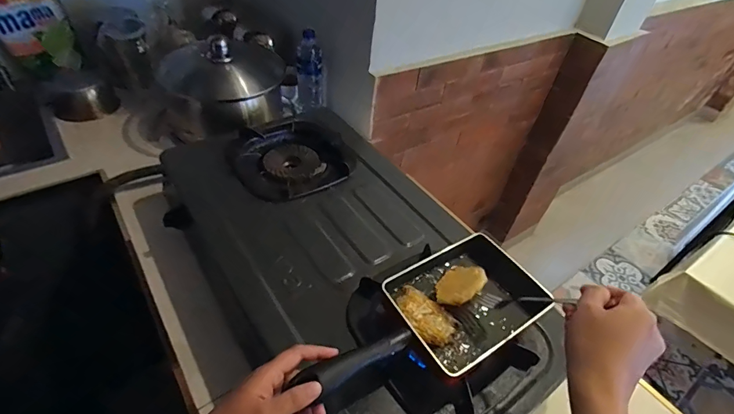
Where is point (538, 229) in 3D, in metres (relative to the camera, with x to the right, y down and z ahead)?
(0.954, 0.125, 2.158)

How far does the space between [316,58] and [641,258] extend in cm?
205.1

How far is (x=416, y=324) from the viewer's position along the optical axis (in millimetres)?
466

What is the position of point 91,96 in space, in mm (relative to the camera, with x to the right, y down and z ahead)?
(-686, -275, 963)

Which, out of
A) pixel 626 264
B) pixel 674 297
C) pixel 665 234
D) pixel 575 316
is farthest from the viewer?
pixel 665 234

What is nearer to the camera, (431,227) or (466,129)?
(431,227)

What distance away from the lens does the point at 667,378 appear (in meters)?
1.61

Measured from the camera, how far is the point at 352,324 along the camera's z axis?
19.31 inches

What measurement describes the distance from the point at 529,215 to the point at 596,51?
795mm

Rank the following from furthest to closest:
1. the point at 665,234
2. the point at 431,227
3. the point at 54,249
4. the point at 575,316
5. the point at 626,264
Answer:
the point at 665,234, the point at 626,264, the point at 54,249, the point at 431,227, the point at 575,316

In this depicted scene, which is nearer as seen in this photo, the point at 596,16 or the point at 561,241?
the point at 596,16

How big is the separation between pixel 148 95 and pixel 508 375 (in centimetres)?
110.9

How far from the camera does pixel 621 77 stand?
1523 millimetres

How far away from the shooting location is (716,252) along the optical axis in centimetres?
111.2

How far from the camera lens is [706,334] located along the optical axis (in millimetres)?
1044

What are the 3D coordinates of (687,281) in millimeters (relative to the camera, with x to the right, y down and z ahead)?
(873, 203, 1052)

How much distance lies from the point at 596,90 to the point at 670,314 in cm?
81.2

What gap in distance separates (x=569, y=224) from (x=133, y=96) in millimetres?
2239

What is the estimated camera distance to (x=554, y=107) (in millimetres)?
1471

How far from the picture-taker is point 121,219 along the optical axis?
30.03 inches

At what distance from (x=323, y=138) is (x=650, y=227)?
2.38 m

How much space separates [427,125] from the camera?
1151 mm

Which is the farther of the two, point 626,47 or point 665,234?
point 665,234
